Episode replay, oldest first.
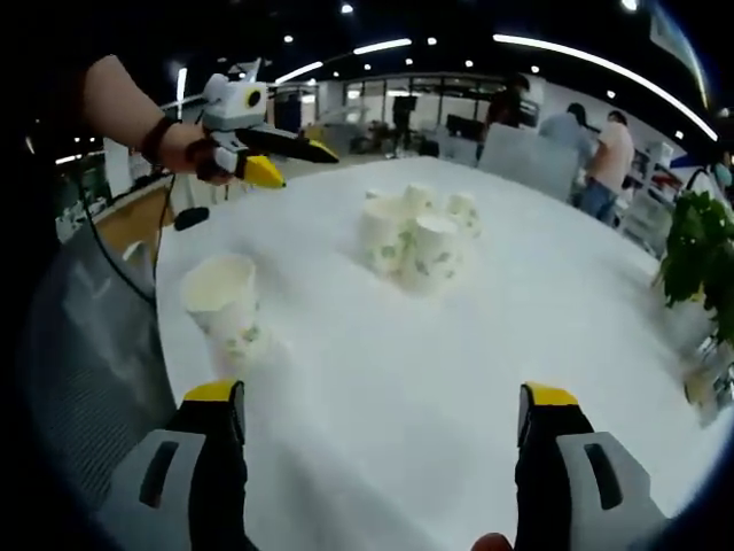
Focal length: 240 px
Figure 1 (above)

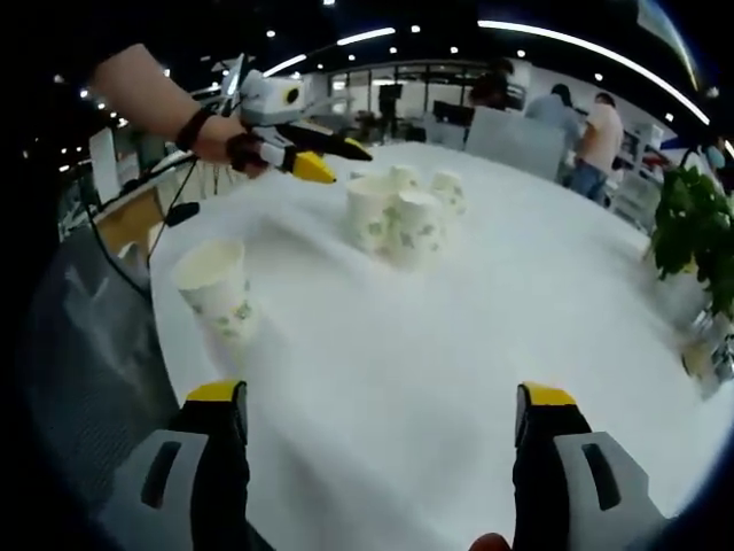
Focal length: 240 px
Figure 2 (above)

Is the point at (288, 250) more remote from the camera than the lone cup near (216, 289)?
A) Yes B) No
A
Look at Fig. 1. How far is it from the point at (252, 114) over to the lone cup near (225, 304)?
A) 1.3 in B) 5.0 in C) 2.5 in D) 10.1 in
D
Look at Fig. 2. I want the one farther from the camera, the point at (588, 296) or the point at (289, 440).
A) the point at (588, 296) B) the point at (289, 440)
A
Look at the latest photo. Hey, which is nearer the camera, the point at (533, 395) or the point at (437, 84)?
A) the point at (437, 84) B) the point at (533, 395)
B
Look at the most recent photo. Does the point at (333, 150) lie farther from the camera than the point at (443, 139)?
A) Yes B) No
B
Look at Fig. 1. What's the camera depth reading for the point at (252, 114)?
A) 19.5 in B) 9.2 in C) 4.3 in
B
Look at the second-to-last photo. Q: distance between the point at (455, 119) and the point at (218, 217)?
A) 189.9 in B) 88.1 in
A
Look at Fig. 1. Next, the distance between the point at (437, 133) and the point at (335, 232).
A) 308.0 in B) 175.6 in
B
